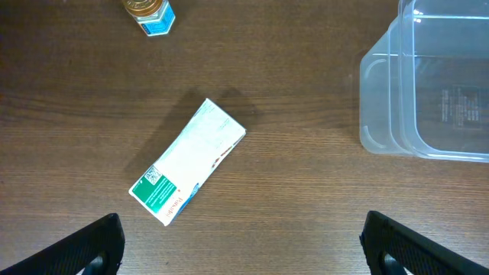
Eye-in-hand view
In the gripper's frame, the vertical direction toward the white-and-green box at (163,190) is down.
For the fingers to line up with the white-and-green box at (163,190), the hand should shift 0.075m left.
